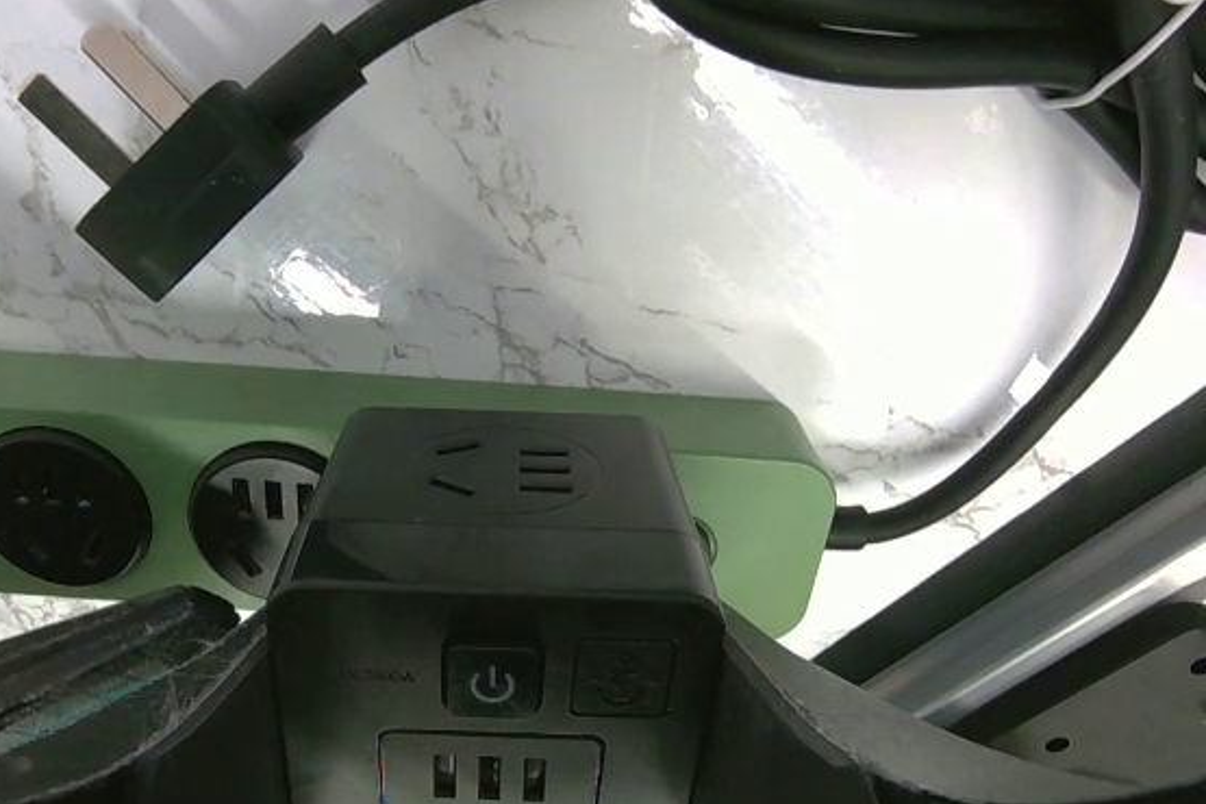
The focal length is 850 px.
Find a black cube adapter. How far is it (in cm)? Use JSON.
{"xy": [498, 622], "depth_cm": 10.8}
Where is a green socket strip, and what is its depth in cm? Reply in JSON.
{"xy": [759, 492], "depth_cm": 16.8}
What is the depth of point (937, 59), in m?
0.13
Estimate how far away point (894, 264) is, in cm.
16.9
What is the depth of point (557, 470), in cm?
13.2
